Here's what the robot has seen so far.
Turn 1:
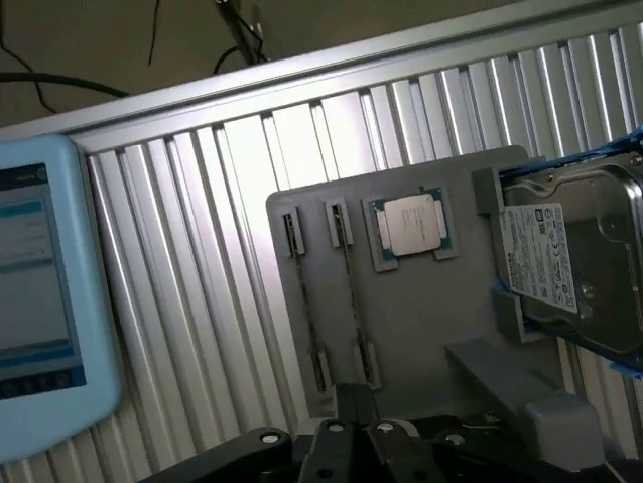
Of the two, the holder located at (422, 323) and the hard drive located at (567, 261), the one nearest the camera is the hard drive.
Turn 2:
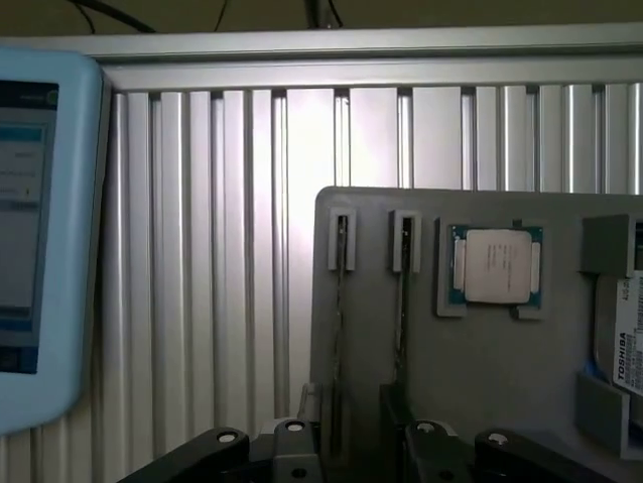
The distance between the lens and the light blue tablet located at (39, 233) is 222 millimetres.
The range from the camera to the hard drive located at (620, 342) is 210 millimetres.
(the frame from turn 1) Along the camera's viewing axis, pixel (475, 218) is 311 millimetres out.
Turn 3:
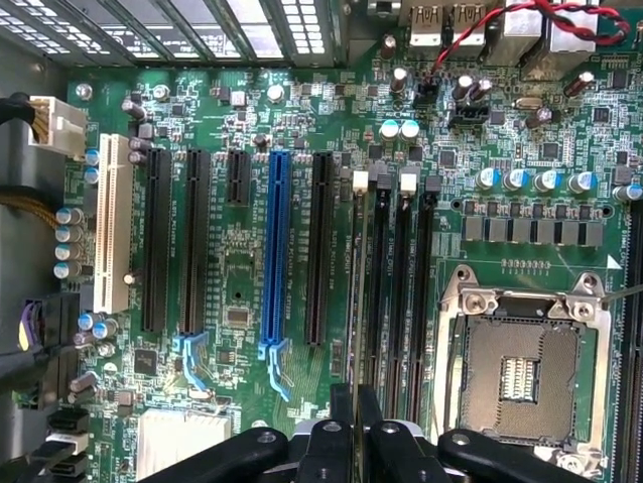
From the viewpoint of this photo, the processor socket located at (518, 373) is 182 millimetres away.
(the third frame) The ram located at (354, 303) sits 189 millimetres from the camera.
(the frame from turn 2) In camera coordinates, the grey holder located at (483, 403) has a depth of 239 millimetres.
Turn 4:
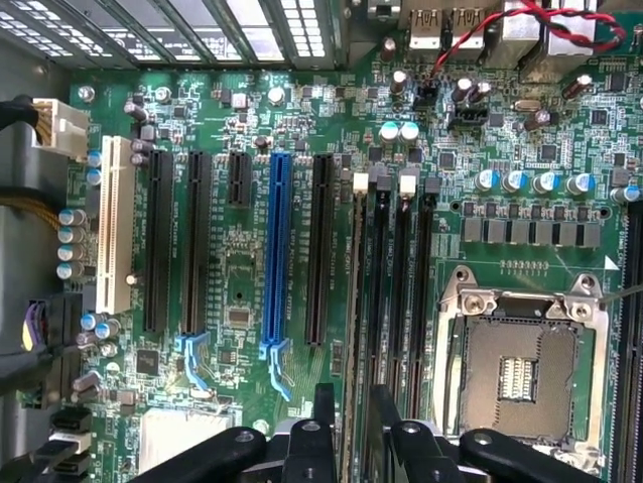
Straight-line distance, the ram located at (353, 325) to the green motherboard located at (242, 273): 60 millimetres.
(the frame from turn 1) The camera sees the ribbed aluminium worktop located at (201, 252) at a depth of 319 millimetres.
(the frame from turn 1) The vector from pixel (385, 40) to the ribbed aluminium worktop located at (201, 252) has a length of 222 millimetres.
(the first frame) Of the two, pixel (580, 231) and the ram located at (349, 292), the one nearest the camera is pixel (580, 231).
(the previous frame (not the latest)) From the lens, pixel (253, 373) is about 196 millimetres away.
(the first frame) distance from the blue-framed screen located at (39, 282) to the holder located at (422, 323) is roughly 289 millimetres
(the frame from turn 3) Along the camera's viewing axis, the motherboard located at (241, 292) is 197 millimetres out.
